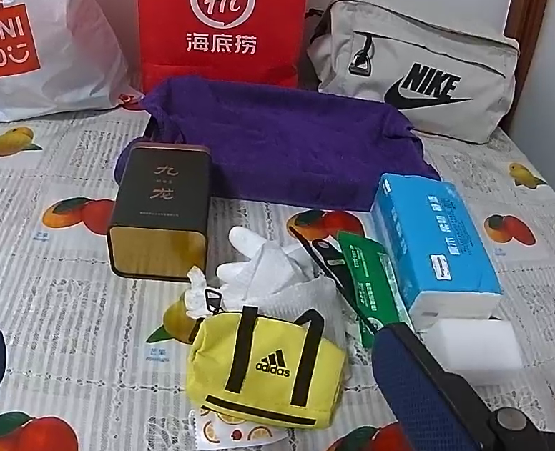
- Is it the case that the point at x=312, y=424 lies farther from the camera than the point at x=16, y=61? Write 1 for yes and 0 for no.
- 0
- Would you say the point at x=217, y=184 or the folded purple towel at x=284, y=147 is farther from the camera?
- The folded purple towel at x=284, y=147 is more distant.
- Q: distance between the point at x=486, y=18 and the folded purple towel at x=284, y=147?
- Close to 56.3 centimetres.
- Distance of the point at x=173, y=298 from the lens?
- Around 35.5 centimetres.
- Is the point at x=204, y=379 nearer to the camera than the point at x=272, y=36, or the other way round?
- The point at x=204, y=379 is in front.
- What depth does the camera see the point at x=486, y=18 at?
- Around 74.2 centimetres.
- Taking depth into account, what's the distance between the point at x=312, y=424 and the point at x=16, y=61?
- It's about 49.5 centimetres.
